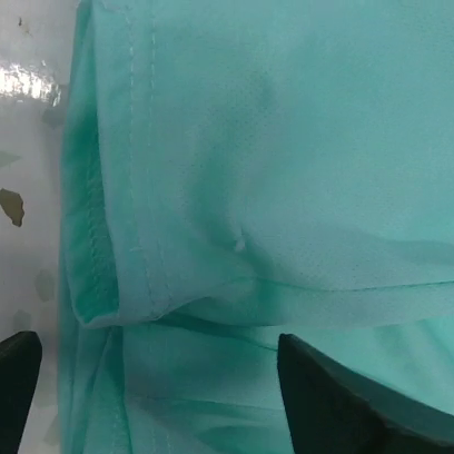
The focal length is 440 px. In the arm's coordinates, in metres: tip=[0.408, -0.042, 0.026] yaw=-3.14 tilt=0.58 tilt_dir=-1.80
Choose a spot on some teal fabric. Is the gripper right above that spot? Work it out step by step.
Teal fabric: at (303, 167)
Spot straight below the gripper: (156, 340)
Offset right in the image ≈ 0.046 m
Offset up in the image ≈ 0.059 m
Image right, in the arm's axes = (cos(yaw), sin(yaw)) = (cos(-3.14), sin(-3.14)) = (-1.000, -0.002)
Image up, in the arm's axes = (-sin(yaw), cos(yaw)) = (0.002, -1.000)
Move = offset right × image right + offset up × image up = 0.046 × (-1.000, -0.002) + 0.059 × (0.002, -1.000) = (-0.046, -0.059) m
Goal = tip + move = (0.408, -0.042) + (-0.046, -0.059) = (0.362, -0.101) m
Distance to move = √((-0.046)² + (-0.059)²) = 0.075 m
Lined up (within 0.02 m)? 0.075 ≥ 0.02, so no
